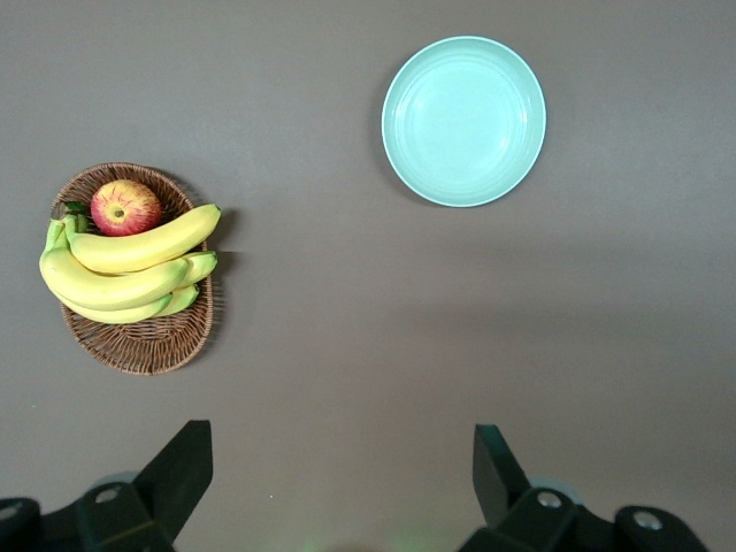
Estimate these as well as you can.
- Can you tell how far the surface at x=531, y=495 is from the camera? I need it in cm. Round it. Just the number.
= 11
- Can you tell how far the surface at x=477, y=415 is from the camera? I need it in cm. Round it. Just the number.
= 64
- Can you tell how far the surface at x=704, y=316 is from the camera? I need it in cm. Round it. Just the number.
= 61
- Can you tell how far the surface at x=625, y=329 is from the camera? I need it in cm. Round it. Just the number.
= 61
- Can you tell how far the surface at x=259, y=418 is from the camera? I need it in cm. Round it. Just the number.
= 64
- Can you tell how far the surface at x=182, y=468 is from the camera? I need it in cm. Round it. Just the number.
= 13
